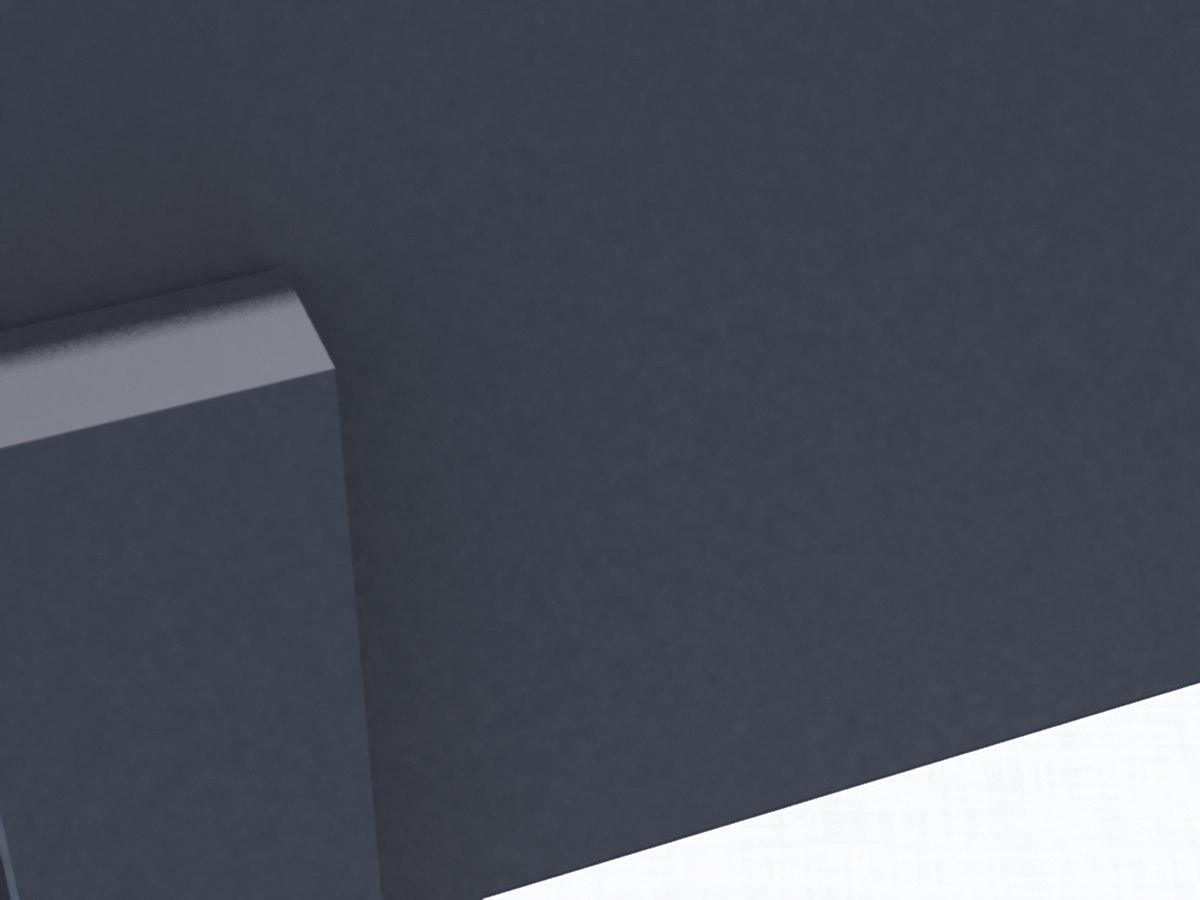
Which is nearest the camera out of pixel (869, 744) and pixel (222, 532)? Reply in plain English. For pixel (869, 744) versus pixel (222, 532), closer to the camera is pixel (222, 532).
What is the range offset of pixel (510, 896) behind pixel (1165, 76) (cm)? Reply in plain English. Pixel (510, 896) sits deeper in the scene than pixel (1165, 76), by 23.3 cm.
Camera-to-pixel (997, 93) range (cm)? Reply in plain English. The camera sees pixel (997, 93) at a depth of 40.6 cm.
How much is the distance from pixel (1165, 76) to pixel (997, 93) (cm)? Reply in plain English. Straight-line distance, pixel (1165, 76) to pixel (997, 93): 3.0 cm.
